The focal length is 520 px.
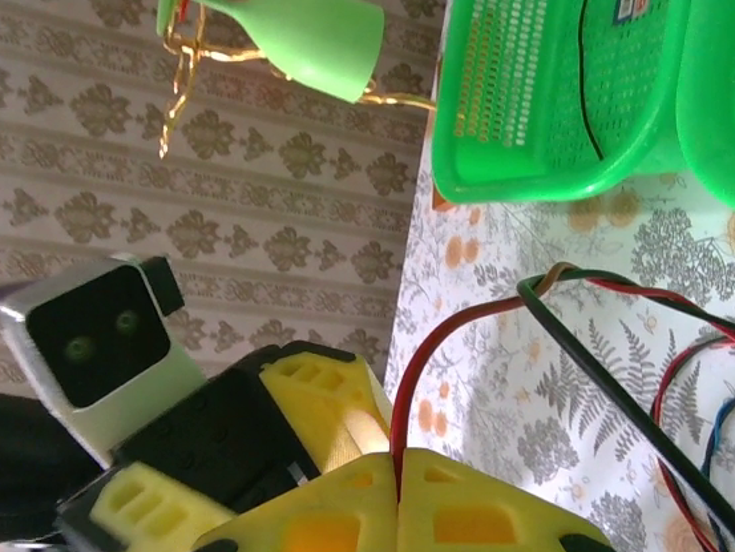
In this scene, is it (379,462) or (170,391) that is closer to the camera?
(379,462)

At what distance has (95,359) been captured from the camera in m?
0.184

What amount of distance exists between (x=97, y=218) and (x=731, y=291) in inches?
27.83

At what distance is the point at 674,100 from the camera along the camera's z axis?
24.0 centimetres

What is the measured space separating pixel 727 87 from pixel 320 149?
2.020ft

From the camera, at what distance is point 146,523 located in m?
0.144

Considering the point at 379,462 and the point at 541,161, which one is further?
the point at 541,161

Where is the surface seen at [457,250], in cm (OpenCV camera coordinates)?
(10.7, -3.0, 61.1)

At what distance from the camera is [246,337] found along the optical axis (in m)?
0.779

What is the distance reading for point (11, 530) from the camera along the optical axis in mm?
227

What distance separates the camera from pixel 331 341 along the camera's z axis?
0.823 m

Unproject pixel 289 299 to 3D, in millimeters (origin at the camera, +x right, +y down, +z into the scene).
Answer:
(-118, 36, 794)

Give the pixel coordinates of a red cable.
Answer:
(396, 413)

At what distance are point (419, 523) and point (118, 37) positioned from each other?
2.559ft

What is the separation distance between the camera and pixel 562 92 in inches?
18.14

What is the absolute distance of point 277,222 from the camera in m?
0.776

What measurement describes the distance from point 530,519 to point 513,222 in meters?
0.472
